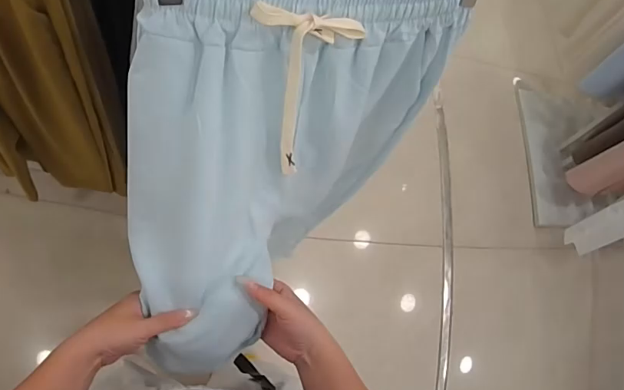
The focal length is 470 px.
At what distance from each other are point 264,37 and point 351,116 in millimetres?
133

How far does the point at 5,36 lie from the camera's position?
1.542 ft

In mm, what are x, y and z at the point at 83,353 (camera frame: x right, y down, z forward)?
(-215, 168, 415)

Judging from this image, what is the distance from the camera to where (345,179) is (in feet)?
2.535

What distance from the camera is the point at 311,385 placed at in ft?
1.611

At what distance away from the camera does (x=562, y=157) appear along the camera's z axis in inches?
72.80

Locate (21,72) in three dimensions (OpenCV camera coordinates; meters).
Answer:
(-0.404, -0.166, 0.554)

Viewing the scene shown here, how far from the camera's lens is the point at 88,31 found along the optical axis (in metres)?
0.547

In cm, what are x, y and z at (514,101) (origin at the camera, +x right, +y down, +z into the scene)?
(87.8, -34.3, 184.9)

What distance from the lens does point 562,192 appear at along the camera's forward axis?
5.848ft

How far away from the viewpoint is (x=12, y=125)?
2.459 ft

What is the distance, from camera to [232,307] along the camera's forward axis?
1.590ft

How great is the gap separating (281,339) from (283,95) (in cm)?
25.7

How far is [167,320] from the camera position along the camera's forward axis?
0.460 meters
